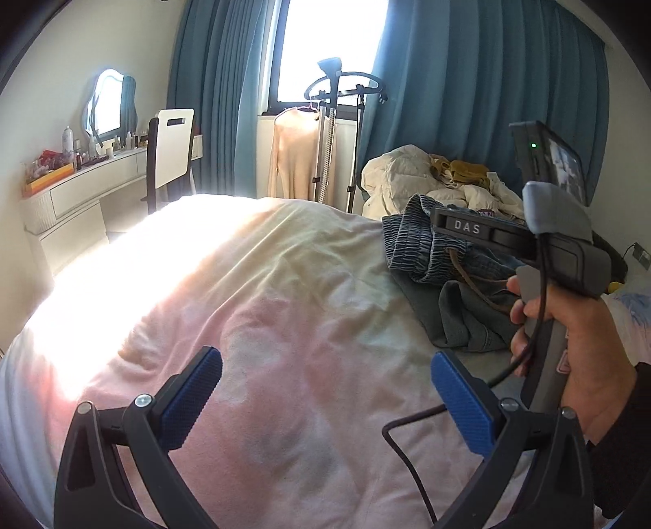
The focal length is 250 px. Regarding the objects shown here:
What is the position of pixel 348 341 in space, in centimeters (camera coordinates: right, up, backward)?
(2.5, -6.8, -25.7)

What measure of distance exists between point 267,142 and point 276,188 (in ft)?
1.509

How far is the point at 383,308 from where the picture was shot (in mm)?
305

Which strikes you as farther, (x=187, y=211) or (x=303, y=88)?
(x=303, y=88)

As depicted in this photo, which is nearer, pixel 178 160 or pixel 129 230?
pixel 129 230

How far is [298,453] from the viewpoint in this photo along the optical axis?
155 mm

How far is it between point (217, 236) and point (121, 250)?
18.8 cm

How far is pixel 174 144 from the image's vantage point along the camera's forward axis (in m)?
0.827

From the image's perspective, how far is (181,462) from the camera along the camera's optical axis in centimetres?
12.3

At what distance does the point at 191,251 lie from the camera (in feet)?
1.089

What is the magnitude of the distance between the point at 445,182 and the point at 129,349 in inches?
46.93

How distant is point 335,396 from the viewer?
0.207 metres

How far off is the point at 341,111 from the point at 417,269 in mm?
1295

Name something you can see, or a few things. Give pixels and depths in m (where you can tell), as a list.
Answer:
- trousers (440, 281): 0.300 m
- dressing table (81, 191)
- black cable (400, 453)

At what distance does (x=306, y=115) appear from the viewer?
999mm

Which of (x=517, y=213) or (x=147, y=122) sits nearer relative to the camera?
(x=517, y=213)

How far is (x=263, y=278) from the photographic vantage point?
0.968 ft

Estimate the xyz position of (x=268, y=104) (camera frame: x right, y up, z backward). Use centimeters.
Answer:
(-37.2, 113.7, -132.2)
